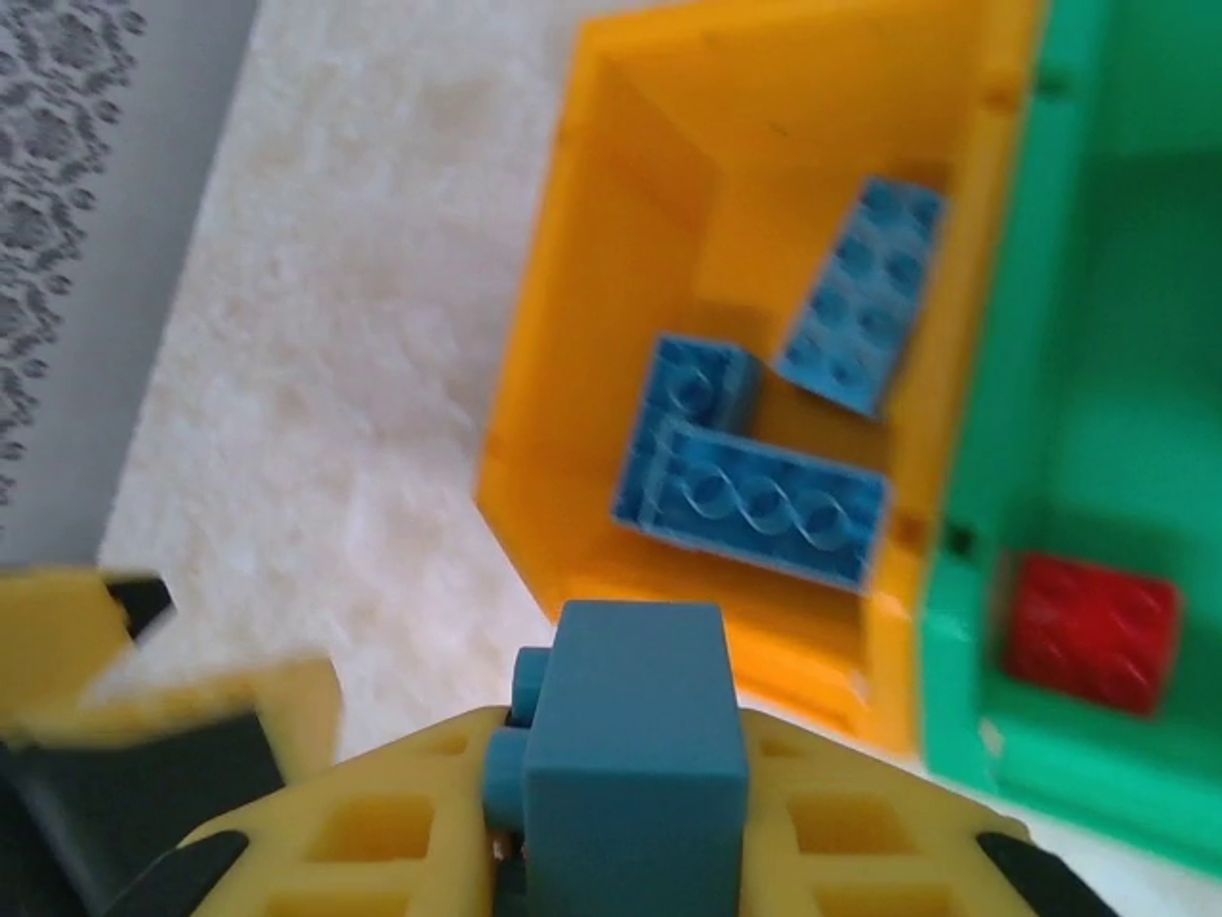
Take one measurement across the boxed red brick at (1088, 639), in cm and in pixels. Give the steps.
Physical size ≈ 3.0 cm
Edges: (1075, 695), (1107, 567)
Apparent size = √((1107 - 1075)² + (695 - 567)²) = 132 px
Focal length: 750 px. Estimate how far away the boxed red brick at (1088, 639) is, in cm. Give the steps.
Distance from the camera = focal length × physical size / apparent size = 750 × 3.0 / 132 = 17.0 cm
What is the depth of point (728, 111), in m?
0.224
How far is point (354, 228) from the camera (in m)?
0.393
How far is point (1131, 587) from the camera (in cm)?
17.0
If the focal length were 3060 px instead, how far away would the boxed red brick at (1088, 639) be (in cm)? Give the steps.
Distance from the camera = focal length × physical size / apparent size = 3060 × 3.0 / 132 = 69.5 cm
